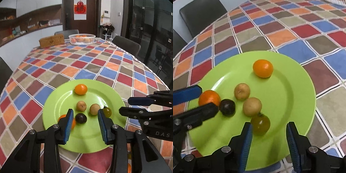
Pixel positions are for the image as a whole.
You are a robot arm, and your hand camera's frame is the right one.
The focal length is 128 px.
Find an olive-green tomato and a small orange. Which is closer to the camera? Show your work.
Olive-green tomato: at (260, 124), depth ~ 15.4 cm
Small orange: at (263, 68), depth ~ 21.2 cm
Compare the depths: 15.4 < 21.2
Closer to the camera: olive-green tomato
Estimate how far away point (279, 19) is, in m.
0.382
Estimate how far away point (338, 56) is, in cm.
24.0
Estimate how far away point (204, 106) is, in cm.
11.3
